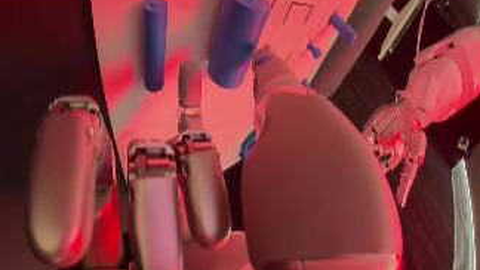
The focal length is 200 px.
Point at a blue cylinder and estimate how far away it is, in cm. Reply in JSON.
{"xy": [242, 17], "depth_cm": 11.9}
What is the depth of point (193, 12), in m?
0.123
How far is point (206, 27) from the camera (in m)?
0.139
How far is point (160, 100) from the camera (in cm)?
15.4
